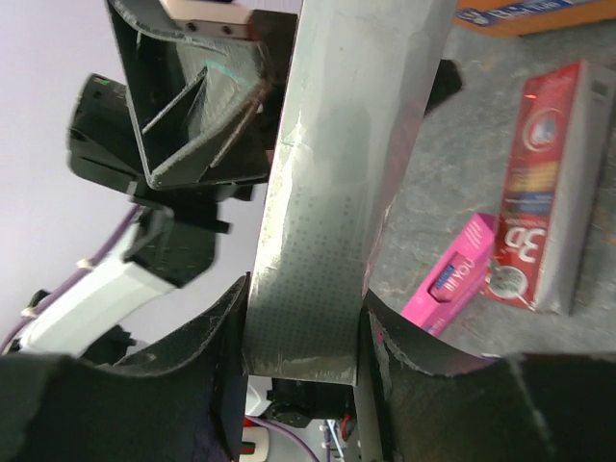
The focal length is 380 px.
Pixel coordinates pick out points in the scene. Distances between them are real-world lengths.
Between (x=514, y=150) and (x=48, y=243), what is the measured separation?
77.9cm

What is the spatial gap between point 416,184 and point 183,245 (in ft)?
1.161

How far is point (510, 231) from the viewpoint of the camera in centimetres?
32.1

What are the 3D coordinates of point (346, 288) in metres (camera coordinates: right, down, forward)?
(0.012, 0.017, 0.112)

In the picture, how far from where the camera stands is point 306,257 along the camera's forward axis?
0.110 meters

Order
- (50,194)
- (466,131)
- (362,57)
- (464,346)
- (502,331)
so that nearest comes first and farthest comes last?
(362,57), (502,331), (464,346), (466,131), (50,194)

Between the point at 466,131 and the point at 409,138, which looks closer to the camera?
the point at 409,138

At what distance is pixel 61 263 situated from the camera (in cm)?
72.6

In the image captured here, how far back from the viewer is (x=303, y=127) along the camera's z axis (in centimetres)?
10.3

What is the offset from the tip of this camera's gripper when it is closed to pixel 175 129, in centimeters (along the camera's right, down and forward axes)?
(-5.5, -6.5, 1.3)

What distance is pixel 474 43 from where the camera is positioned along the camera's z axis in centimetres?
46.4

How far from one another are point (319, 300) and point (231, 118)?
0.067m

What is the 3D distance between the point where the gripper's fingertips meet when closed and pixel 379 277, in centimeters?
45.1

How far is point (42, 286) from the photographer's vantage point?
73.3 centimetres

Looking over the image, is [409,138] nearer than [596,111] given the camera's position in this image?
Yes

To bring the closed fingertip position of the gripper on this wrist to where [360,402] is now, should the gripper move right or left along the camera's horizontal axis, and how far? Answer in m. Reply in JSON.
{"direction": "right", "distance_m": 0.017}

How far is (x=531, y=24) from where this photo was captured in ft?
1.072

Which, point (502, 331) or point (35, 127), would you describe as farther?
point (35, 127)

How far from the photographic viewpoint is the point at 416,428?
58 mm

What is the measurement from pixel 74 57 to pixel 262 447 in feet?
2.948

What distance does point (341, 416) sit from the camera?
1.866ft

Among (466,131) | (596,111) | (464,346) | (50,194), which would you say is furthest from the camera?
(50,194)

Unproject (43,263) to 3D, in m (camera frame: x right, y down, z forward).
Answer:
(-0.506, 0.060, 0.718)

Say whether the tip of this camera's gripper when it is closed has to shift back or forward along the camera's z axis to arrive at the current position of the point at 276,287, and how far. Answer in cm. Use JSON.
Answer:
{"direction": "back", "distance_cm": 3.7}

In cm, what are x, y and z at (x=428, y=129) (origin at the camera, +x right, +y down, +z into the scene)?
(17.2, -14.4, 52.6)

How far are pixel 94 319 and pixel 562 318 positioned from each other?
41.2 centimetres

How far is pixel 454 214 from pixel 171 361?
42.8cm
